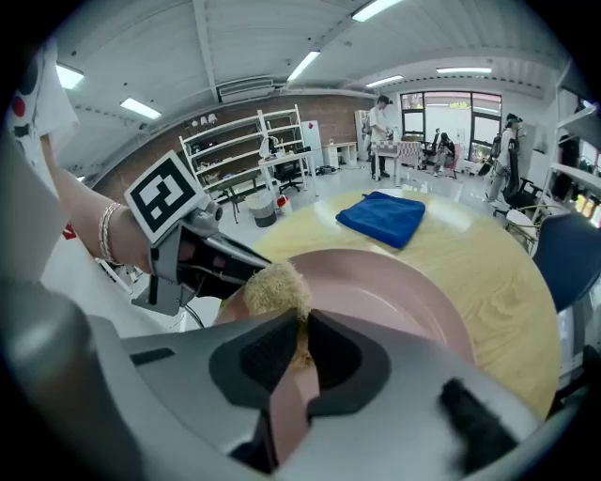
> Tell me the distance from the viewpoint to the pink plate near (x=395, y=302).
(A) 0.68 meters
(B) 0.40 meters
(C) 0.14 meters
(D) 0.24 meters
C
> Give the depth of the folded blue cloth near (x=380, y=219) relative to the camera.
(A) 0.25 meters
(B) 0.13 meters
A
> Who is nearer to the camera, the surface at (x=361, y=300) or the surface at (x=316, y=197)?
(A) the surface at (x=361, y=300)
(B) the surface at (x=316, y=197)
A
> How far is the surface at (x=212, y=178) from where the picture was taken?
(A) 3.22 meters
(B) 1.74 meters
A
> Which object lies further away from the lens, the surface at (x=233, y=147) or the surface at (x=282, y=294)?
(A) the surface at (x=282, y=294)
(B) the surface at (x=233, y=147)
B
